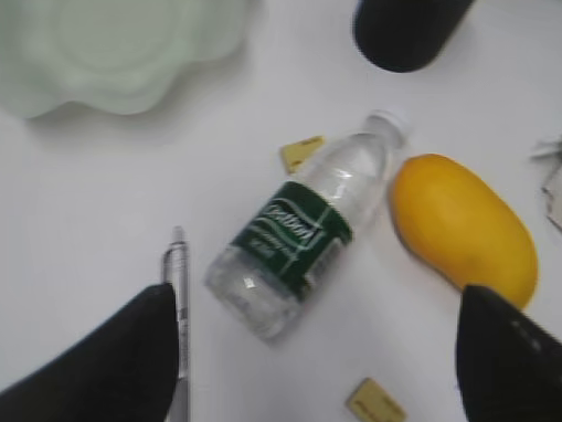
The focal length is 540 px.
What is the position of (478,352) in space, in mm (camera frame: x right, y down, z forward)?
(38, 27, 106)

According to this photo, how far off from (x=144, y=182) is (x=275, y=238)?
11.5 centimetres

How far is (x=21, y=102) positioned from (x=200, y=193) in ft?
0.415

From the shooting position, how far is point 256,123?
39.9 centimetres

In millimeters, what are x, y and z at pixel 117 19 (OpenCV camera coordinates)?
(-123, -145, 410)

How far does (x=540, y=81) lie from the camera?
1.410 feet

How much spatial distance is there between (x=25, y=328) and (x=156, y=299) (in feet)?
0.908

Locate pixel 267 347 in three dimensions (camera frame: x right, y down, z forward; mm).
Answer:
(-8, 87, 356)

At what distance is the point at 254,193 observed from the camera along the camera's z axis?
383mm

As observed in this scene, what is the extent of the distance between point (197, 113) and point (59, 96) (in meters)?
0.091

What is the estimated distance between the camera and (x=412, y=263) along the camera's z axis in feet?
1.244

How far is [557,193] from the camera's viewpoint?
391 millimetres

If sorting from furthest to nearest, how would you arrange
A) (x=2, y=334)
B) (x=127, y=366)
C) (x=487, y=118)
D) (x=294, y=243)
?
(x=487, y=118)
(x=2, y=334)
(x=294, y=243)
(x=127, y=366)

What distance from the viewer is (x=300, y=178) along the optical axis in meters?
0.338

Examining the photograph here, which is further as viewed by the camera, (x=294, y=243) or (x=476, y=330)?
(x=294, y=243)

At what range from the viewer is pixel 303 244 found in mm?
319

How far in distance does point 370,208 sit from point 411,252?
55 millimetres

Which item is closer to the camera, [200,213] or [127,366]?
[127,366]

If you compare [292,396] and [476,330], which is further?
[292,396]

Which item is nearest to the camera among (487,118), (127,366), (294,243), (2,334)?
(127,366)

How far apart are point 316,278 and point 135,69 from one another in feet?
0.653

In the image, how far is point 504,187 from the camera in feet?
1.315

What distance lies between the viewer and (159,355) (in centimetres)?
10.9
